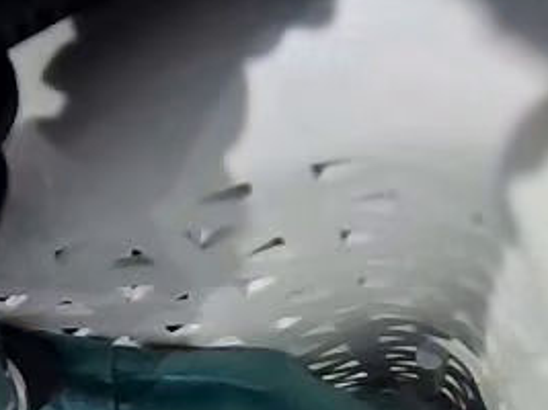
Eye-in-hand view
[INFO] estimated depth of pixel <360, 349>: 6.1 inches
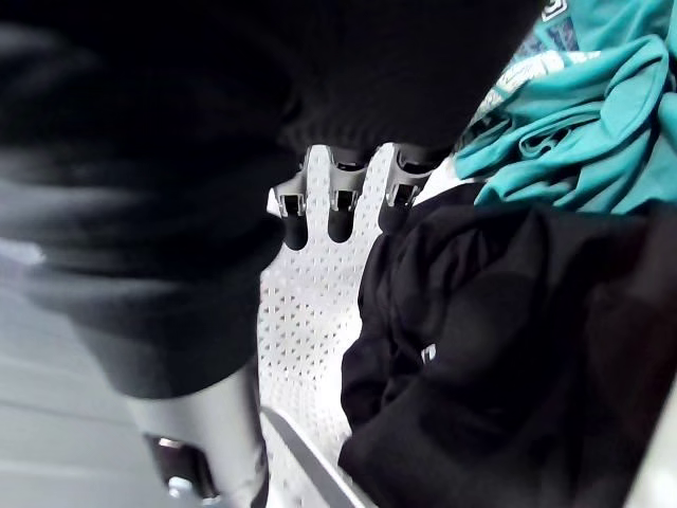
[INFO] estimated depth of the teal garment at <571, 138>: 7.4 inches
